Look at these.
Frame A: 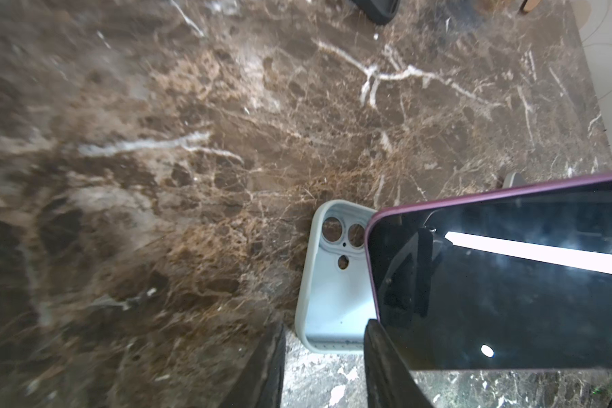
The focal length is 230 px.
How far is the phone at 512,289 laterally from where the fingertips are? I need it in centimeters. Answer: Something like 7.2cm right.
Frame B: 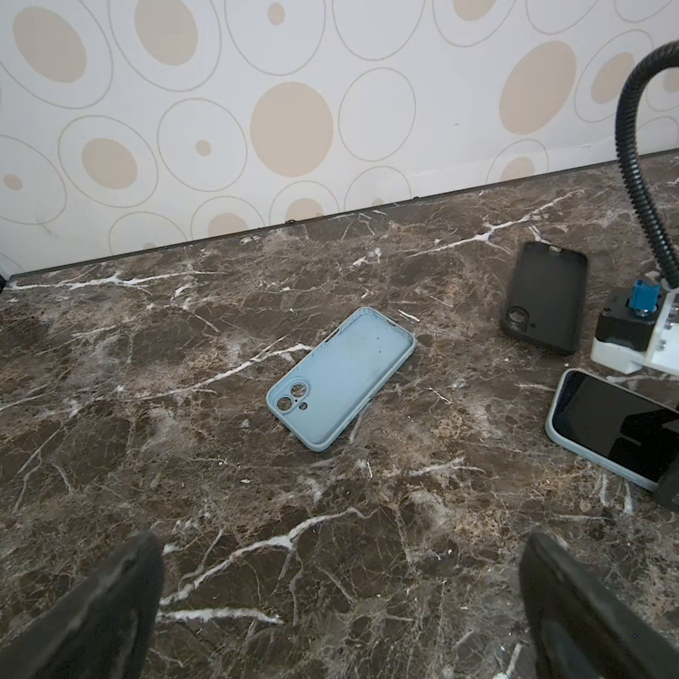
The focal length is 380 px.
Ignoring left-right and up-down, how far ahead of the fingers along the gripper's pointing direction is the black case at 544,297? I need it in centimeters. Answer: Estimated 32.1cm.
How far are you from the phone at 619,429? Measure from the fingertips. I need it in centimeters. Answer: 32.1cm away.
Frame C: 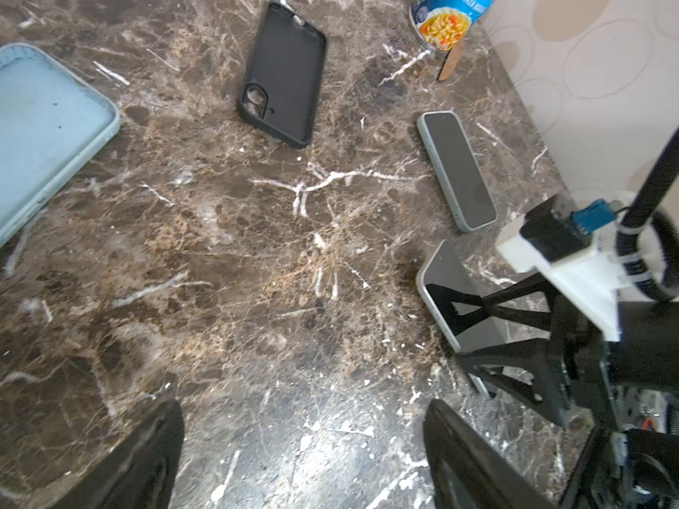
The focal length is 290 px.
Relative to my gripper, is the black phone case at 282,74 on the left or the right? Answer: The answer is left.
